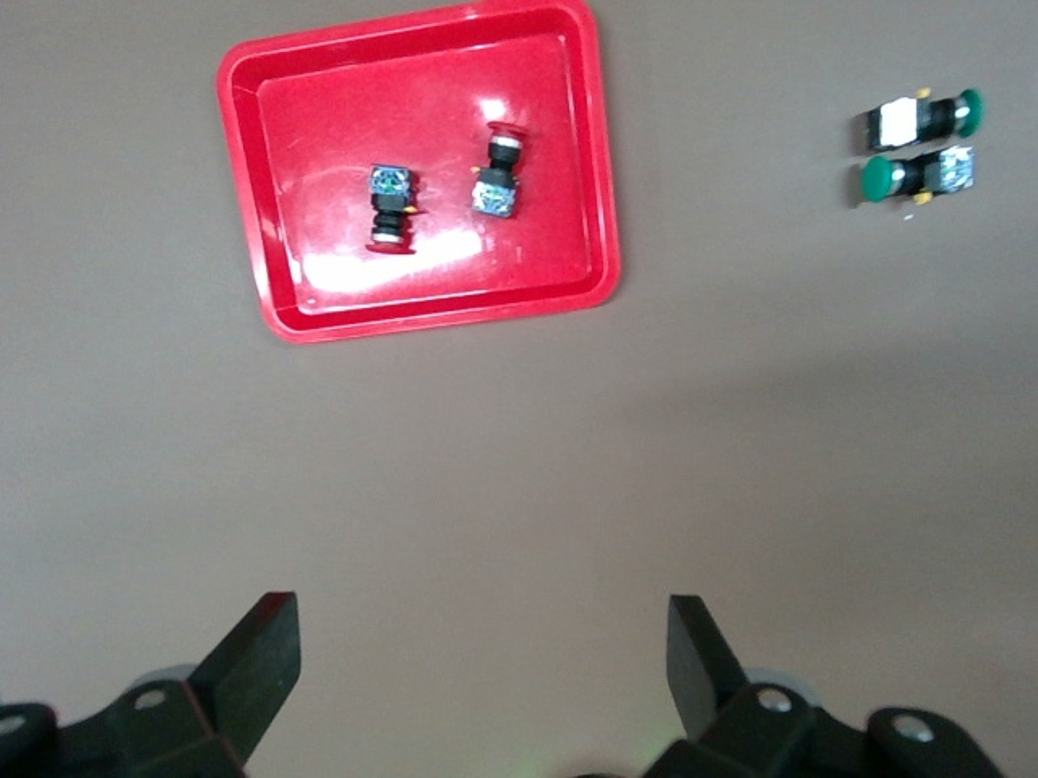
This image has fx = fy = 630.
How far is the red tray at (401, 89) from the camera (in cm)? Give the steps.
Real size ≈ 33.3 cm
Edges: (236, 191), (607, 146)
Apparent size = √((607 - 236)² + (191 - 146)²) = 374 px
Distance = focal length · real size / apparent size = 630 · 33.3 / 374 = 56.1 cm
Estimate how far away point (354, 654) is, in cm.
68.5
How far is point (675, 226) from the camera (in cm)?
57.5
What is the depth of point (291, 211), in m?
0.592
